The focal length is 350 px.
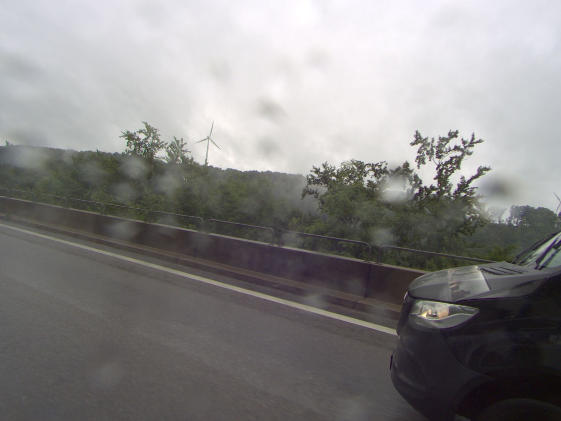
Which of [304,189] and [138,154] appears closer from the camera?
[304,189]

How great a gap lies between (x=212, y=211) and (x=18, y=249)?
11.0m

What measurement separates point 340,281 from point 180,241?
5.07 metres

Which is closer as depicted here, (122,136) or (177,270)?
(177,270)

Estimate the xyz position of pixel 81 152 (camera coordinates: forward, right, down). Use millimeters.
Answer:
(26819, -15304, -4271)

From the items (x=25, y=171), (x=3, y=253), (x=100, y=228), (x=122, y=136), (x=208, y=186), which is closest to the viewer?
(x=3, y=253)

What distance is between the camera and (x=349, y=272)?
7.44 m

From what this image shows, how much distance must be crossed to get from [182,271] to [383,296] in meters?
4.64

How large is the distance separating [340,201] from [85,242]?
355 inches

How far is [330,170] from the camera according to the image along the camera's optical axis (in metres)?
19.1

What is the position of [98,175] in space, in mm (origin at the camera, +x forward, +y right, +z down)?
(24239, -12653, -2317)

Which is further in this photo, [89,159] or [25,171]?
[25,171]

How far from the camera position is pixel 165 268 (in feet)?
27.2

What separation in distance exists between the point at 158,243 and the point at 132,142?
17.1m

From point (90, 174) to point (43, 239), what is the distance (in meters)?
15.7

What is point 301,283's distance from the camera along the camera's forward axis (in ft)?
25.9

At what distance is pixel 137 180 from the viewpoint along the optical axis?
978 inches

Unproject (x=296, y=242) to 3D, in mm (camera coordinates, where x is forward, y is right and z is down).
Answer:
(15771, 727, 1415)

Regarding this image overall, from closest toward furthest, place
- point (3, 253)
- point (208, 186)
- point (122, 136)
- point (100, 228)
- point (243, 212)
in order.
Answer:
point (3, 253), point (100, 228), point (243, 212), point (122, 136), point (208, 186)

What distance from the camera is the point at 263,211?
18.9 meters

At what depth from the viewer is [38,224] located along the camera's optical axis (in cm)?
1336

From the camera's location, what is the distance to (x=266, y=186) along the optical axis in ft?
57.2

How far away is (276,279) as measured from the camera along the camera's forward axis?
813 cm
